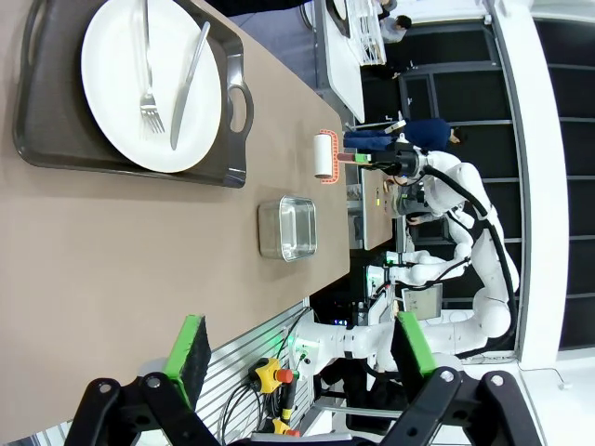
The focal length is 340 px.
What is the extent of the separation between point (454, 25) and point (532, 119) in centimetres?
180.4

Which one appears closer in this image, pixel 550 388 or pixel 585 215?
pixel 550 388

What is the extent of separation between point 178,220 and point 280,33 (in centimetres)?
271.1

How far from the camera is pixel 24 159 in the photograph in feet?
0.77

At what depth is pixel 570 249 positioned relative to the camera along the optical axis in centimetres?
329.6

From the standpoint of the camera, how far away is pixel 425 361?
108mm

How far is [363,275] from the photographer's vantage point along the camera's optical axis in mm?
2069

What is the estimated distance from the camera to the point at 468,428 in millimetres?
95

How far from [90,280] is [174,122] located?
9.23 inches

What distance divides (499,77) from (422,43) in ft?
3.98

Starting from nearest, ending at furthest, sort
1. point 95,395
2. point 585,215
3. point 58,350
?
point 95,395
point 58,350
point 585,215

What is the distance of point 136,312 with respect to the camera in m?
0.37

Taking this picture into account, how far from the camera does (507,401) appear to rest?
0.08 m

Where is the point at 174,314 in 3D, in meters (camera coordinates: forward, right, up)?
(0.431, -0.167, -0.118)

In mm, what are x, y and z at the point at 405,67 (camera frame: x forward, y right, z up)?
(4082, 1487, 2191)

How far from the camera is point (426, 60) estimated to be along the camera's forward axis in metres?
4.14

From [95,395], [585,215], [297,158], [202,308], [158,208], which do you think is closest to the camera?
[95,395]

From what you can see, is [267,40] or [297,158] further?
[267,40]

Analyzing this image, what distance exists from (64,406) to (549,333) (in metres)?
4.87

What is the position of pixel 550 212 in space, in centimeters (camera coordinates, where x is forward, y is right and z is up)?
(334.5, 314.4, 19.7)

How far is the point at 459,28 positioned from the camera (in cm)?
388.3

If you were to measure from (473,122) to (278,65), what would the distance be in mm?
4132

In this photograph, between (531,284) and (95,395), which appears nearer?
(95,395)
